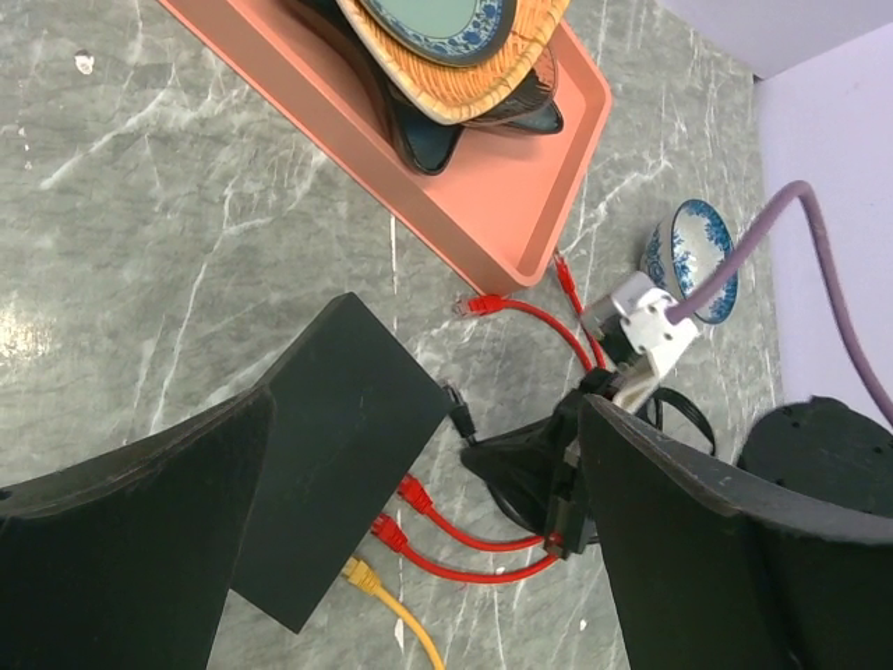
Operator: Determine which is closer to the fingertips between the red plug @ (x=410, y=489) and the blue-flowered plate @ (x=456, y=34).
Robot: red plug
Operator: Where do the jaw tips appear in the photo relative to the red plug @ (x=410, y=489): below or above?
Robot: above
